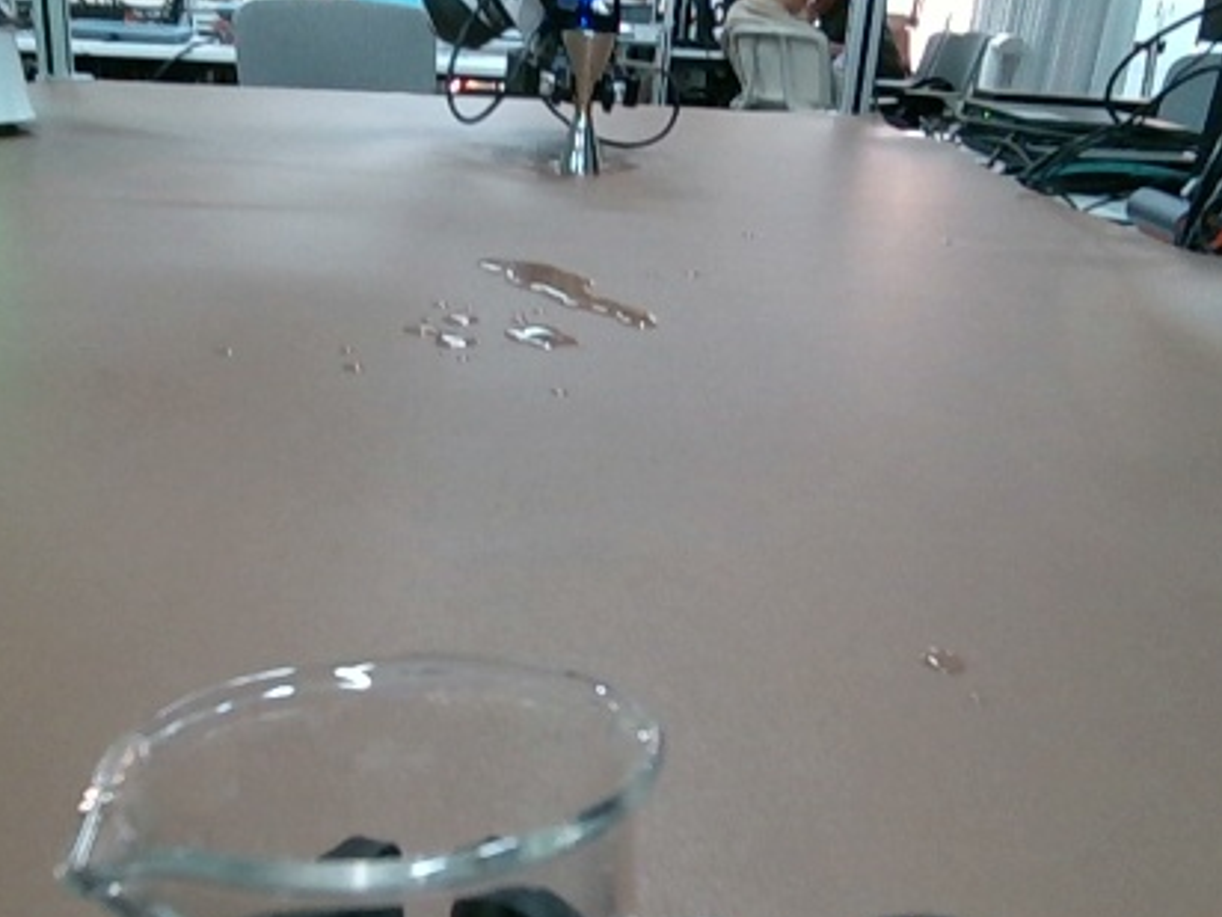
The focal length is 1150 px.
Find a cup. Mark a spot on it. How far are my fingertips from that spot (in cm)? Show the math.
Where the fingertips would meet: at (435, 859), depth ≈ 16.4 cm
Cup: at (363, 868), depth ≈ 10.4 cm
Forward = object depth - fingertip depth = 10.4 - 16.4 = -6.0 cm
Right of the fingertips ≈ -0.3 cm
Down from the fingertips ≈ -2.1 cm
Straight-line distance = √(forward² + right² + down²) = √((-6.0)² + (-0.3)² + (-2.1)²) = 6.4 cm
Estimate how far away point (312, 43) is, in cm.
250.2
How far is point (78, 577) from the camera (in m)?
0.30
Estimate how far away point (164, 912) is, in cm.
10.4
